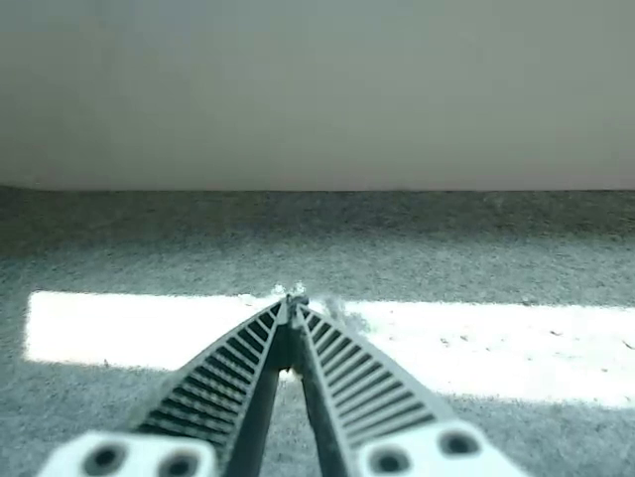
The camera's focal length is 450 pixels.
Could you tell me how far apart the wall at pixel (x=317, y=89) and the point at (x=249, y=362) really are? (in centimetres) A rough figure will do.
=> 37 cm
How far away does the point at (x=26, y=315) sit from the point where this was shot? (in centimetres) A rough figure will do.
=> 33 cm
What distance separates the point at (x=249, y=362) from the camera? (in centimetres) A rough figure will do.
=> 10 cm
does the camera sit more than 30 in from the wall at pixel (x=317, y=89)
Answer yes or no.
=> no
